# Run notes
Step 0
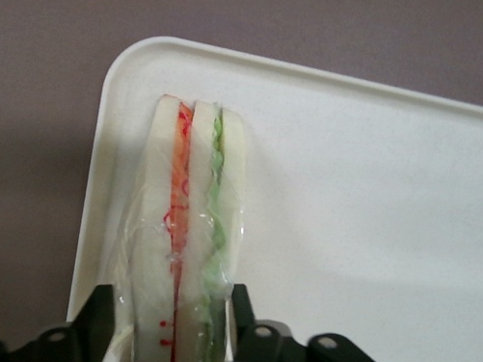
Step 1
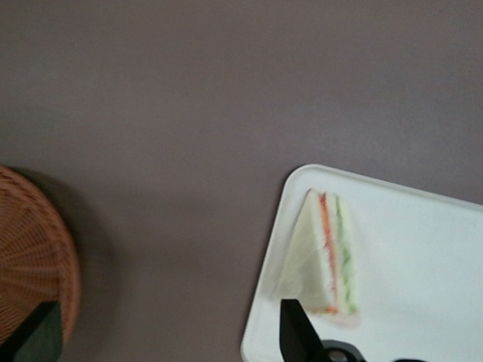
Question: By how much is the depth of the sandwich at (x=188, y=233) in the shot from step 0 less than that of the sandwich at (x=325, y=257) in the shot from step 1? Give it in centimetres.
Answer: 29.6

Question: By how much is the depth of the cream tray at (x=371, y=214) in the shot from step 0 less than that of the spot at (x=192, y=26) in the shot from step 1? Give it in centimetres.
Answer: 21.8

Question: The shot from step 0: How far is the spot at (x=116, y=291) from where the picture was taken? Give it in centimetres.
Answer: 15.5

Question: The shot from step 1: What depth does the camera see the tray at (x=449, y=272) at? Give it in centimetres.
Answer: 45.4

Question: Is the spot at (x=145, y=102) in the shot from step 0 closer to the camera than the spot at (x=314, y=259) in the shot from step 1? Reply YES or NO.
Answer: YES

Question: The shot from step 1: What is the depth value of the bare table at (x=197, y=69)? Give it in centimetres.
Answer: 45.1

